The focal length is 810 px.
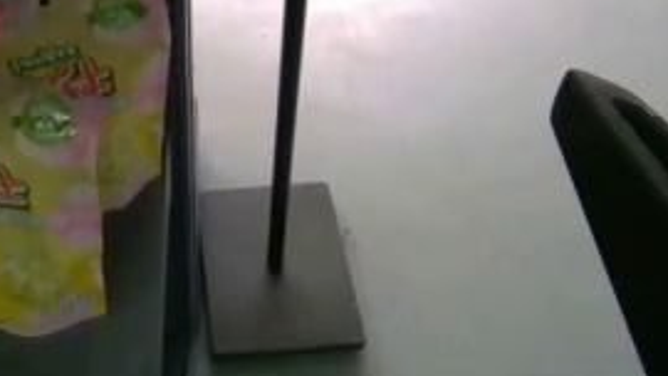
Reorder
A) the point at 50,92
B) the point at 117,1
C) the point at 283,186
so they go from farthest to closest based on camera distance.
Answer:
the point at 283,186 → the point at 117,1 → the point at 50,92

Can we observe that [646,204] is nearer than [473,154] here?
Yes

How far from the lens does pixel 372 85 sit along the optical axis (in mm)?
1555

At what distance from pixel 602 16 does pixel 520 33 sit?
19.3 cm

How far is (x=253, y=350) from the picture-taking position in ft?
3.79

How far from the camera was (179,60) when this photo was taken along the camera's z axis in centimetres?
68.3

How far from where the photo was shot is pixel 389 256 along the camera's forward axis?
1344mm

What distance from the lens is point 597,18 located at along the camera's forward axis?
1761 mm

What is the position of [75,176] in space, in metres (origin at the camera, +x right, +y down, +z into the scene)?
(-0.160, -0.006, 0.489)

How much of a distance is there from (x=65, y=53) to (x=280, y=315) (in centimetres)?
70.7

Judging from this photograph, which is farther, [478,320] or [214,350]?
[478,320]

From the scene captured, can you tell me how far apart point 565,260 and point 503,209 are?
0.399 ft

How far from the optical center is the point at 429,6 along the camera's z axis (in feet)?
5.59

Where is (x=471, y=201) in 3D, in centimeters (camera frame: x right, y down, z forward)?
(21.9, 2.0, 142.9)

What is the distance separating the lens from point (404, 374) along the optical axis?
1.22m

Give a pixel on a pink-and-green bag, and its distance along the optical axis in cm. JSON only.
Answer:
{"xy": [35, 152], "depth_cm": 48.2}

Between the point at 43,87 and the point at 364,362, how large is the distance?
0.83 metres

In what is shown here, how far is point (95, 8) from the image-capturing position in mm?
548
